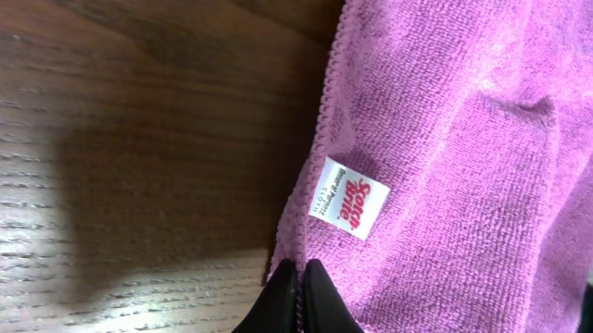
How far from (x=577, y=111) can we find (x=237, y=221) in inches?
7.00

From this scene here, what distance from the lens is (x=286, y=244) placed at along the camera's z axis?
0.094 meters

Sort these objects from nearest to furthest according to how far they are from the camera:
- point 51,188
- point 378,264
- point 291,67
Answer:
point 51,188 < point 291,67 < point 378,264

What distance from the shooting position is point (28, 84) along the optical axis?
6.7 cm

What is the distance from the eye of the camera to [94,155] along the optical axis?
76 mm

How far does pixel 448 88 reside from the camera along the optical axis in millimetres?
106

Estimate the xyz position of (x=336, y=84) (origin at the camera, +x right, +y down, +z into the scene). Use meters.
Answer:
(0.012, -0.026, 0.095)

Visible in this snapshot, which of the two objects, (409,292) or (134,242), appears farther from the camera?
(409,292)

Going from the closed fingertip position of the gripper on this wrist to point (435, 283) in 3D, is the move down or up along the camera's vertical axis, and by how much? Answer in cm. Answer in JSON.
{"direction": "down", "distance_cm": 1.9}

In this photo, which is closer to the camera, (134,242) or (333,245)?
(134,242)

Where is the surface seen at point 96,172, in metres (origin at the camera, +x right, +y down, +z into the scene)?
(-0.053, 0.001, 0.077)

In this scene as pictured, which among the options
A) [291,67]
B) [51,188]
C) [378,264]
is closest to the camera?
[51,188]

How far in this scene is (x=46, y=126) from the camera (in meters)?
0.070

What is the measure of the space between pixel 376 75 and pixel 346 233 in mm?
56

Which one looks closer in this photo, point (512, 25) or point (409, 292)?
point (512, 25)

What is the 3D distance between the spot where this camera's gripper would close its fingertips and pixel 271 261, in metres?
0.014

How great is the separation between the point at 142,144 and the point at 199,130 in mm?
16

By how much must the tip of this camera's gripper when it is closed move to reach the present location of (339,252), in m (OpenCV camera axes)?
(0.015, -0.003, 0.013)

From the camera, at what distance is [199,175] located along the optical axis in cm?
8.9

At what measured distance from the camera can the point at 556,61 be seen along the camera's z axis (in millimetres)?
133

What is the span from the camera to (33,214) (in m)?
0.073

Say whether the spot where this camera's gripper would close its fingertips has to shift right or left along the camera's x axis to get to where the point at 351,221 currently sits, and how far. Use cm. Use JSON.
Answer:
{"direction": "right", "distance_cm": 1.9}

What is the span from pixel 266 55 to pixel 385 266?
0.096 metres

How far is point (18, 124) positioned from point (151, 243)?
0.043 m

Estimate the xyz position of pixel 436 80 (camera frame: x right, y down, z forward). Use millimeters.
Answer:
(48, -30, 104)

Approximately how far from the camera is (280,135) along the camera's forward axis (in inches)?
3.88
